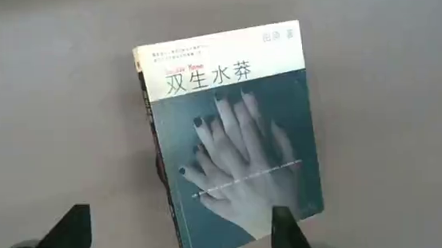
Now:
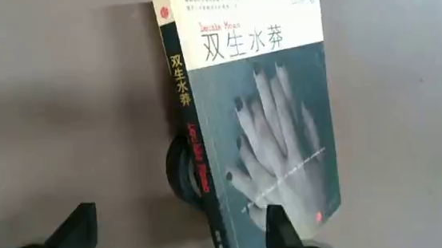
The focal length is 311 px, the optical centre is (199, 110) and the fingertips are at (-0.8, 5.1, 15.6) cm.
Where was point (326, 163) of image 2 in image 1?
[301, 174]
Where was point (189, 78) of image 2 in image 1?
[151, 106]
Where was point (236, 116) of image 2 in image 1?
[194, 130]
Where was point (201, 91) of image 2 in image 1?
[161, 114]
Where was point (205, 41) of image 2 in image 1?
[168, 81]
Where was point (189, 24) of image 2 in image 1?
[154, 71]
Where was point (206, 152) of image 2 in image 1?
[162, 153]
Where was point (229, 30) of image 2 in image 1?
[193, 70]
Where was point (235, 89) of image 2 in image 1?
[195, 111]
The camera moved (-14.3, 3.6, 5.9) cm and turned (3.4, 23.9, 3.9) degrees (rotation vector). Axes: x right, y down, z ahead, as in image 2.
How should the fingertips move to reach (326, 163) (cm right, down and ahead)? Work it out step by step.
Same point in image 1: (301, 174)
Lens distortion: small
Corrected for the turn = (301, 174) rotated by (-3.4, -23.9, -3.9) degrees = (173, 188)
Shift in x = 173 - 326 = -153 px
Pixels from centre = 173 - 199 = -26 px
Depth = (focal length × move right - pixels from centre × move ahead) / shift = (311 × (-14.3) - (-26) × 5.9) / (-153) = (-4447.3 - (-153.4)) / (-153) = -4293.9 / (-153) = 28.1 cm
Right of the camera = (x - centre x) × depth / focal length = (326 - 199) × 28.1 / 311 = 11.5 cm
Down from the camera = (y - centre y) × depth / focal length = (163 - 110) × 28.1 / 311 = 4.8 cm
Offset = (right, down, depth) - fingertips = (11.5, 4.8, 28.1) - (-0.8, 5.1, 15.6) = (12.3, -0.3, 12.5) cm
Would closing now pinch that exact spot? no
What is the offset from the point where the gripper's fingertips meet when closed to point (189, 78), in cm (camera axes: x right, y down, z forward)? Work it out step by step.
Same point in image 1: (151, 106)
Lens distortion: small
Corrected for the turn = (151, 106) rotated by (-3.4, -23.9, -3.9) degrees = (0, 135)
Shift in x = 0 - 189 = -189 px
Pixels from centre = 0 - 199 = -199 px
Depth = (focal length × move right - pixels from centre × move ahead) / shift = (311 × (-14.3) - (-199) × 5.9) / (-189) = (-4447.3 - (-1174.1)) / (-189) = -3273.2 / (-189) = 17.3 cm
Right of the camera = (x - centre x) × depth / focal length = (189 - 199) × 17.3 / 311 = -0.6 cm
Down from the camera = (y - centre y) × depth / focal length = (78 - 110) × 17.3 / 311 = -1.8 cm
Offset = (right, down, depth) - fingertips = (-0.6, -1.8, 17.3) - (-0.8, 5.1, 15.6) = (0.2, -6.9, 1.7) cm
Would closing now pinch that exact spot? no
